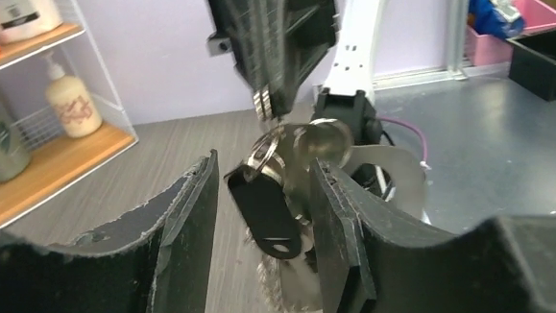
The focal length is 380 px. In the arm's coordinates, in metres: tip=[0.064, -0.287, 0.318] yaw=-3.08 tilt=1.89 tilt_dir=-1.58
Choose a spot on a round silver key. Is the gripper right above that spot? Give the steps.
Round silver key: at (323, 142)
Going straight down, the gripper lands at: (266, 167)
Error right in the image ≈ 0.023 m
Error up in the image ≈ 0.007 m
Image right, in the arm's axes = (cos(yaw), sin(yaw)) = (cos(-3.08), sin(-3.08)) = (-0.998, -0.062)
Image up, in the arm's axes = (-sin(yaw), cos(yaw)) = (0.062, -0.998)
Move = error right × image right + error up × image up = 0.023 × (-0.998, -0.062) + 0.007 × (0.062, -0.998) = (-0.023, -0.008) m
New position = tip + move = (0.064, -0.287) + (-0.023, -0.008) = (0.041, -0.295) m
Length of the move = √((-0.023)² + (-0.008)²) = 0.024 m
Lined up (within 0.02 m)? 0.024 ≥ 0.02, so no
